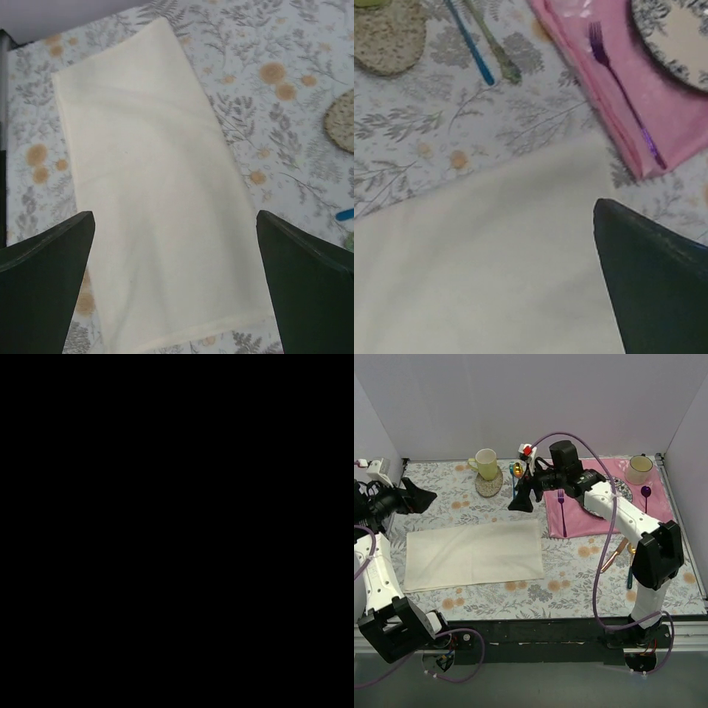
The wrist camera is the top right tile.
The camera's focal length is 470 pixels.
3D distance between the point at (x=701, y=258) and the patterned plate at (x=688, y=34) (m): 0.719
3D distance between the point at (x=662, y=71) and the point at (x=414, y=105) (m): 0.374
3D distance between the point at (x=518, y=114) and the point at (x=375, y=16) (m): 0.194
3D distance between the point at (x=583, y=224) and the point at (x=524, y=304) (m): 0.117
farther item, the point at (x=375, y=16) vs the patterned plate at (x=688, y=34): patterned plate at (x=688, y=34)
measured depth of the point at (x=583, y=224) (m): 0.531
